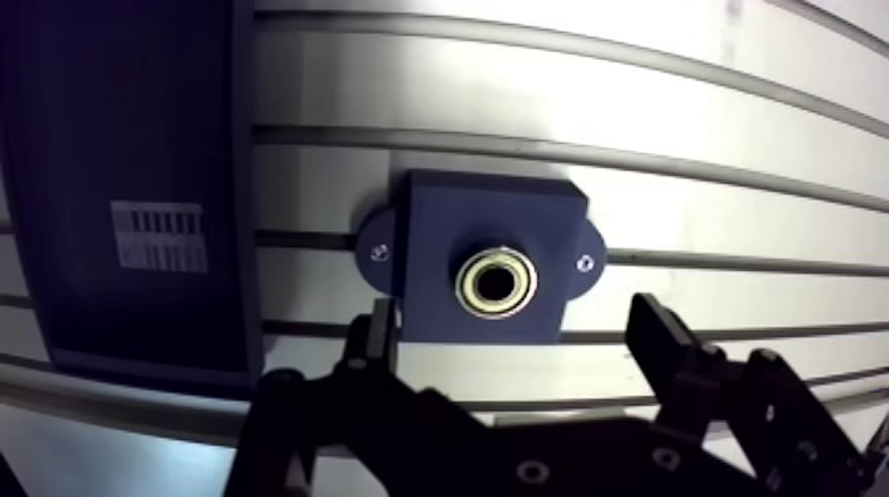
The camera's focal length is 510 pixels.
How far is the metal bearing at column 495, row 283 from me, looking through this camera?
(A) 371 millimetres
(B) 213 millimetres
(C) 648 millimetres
B
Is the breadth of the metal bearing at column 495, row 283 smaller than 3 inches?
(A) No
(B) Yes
B
